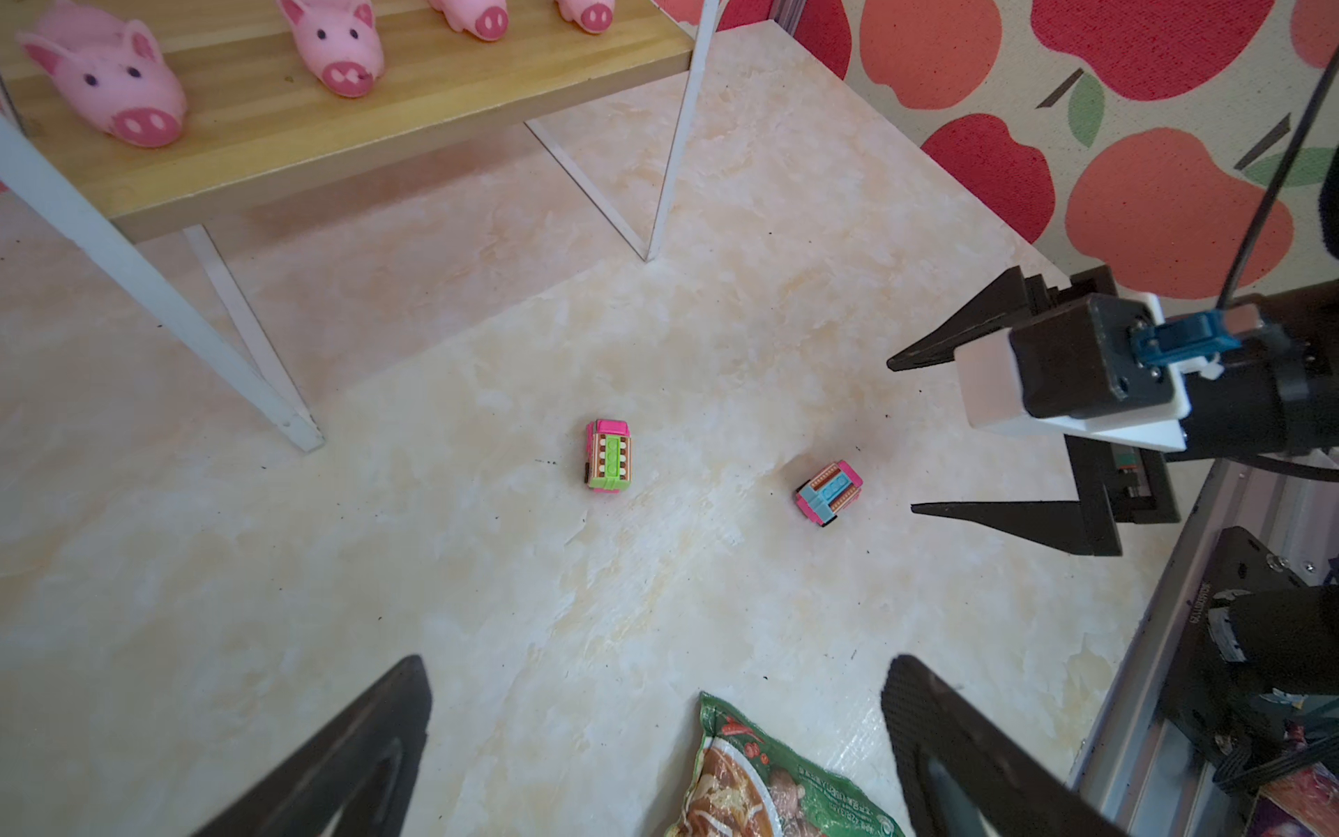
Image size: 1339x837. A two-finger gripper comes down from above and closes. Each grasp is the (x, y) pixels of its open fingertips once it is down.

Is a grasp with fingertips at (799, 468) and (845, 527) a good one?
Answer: Yes

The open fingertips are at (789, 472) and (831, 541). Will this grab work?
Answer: Yes

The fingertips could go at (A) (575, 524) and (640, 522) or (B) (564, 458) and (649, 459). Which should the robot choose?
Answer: B

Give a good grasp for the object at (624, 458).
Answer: [[573, 461], [642, 461]]

